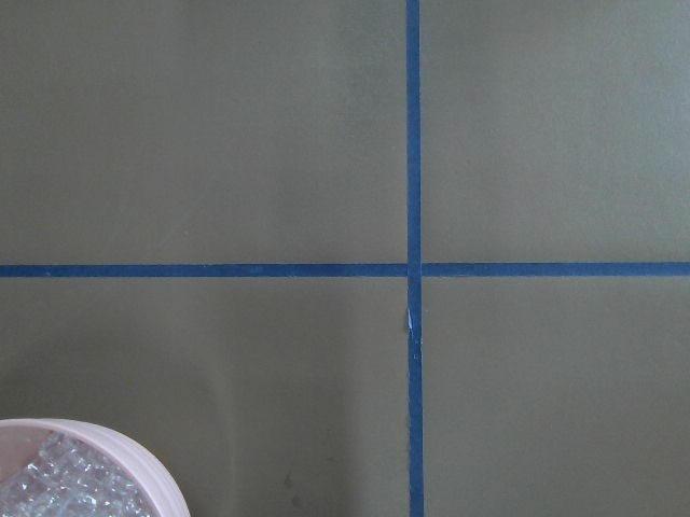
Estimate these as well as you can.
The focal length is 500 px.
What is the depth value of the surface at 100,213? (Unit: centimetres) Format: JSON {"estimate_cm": 40.0}
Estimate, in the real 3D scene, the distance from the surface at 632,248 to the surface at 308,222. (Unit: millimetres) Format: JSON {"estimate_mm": 241}
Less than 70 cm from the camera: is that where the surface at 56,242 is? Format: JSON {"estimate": true}
